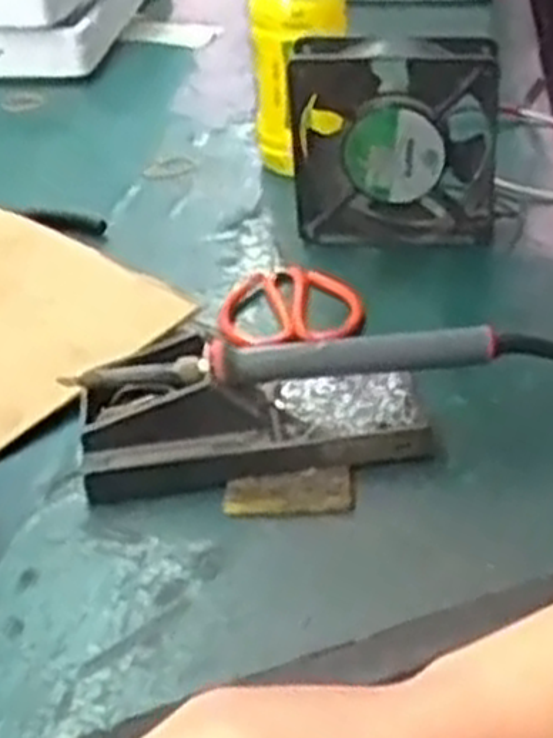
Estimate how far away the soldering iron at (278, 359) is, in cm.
52.9
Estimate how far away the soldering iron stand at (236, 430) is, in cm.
53.0
